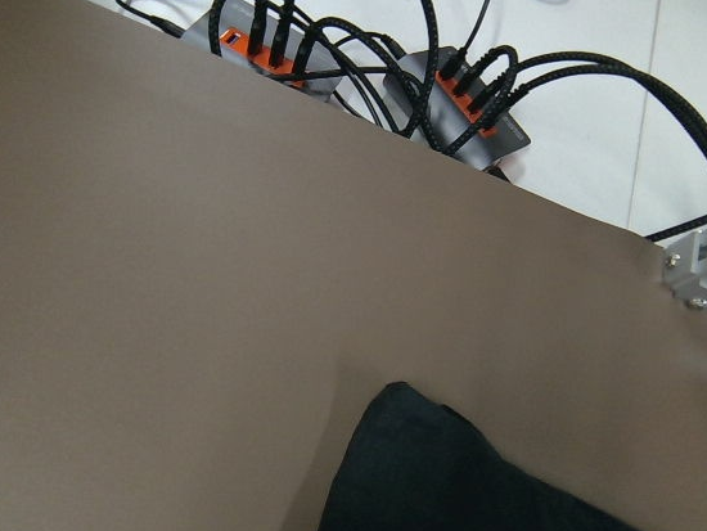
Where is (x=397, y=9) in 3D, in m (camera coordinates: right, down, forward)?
(0.033, -0.192, 0.453)

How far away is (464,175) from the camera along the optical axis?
1.072 feet

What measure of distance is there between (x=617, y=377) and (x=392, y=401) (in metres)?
0.12

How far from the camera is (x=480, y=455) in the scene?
0.883ft

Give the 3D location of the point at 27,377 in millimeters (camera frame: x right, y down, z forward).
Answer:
(-129, 44, 237)

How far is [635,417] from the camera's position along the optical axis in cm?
29.8

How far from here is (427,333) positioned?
287 millimetres

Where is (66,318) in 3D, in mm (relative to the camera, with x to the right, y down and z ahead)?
(-119, 22, 249)

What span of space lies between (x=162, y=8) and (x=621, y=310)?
1.114 ft

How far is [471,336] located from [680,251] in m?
0.13

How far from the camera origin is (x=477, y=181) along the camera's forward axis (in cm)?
32.7

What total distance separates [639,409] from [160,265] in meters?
0.24

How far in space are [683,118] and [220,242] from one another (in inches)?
10.94

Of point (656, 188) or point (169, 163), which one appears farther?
point (656, 188)

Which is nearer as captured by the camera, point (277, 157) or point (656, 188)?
point (277, 157)

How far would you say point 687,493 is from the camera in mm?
289

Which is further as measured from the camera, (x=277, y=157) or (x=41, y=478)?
(x=277, y=157)

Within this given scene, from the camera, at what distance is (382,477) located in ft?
0.84

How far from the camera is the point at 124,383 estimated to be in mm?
244

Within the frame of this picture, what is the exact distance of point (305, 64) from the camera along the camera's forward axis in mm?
371

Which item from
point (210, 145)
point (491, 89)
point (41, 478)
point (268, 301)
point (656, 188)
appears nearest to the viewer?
point (41, 478)

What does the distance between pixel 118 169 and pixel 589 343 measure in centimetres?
24.7

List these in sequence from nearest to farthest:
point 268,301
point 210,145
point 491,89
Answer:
point 268,301 → point 210,145 → point 491,89
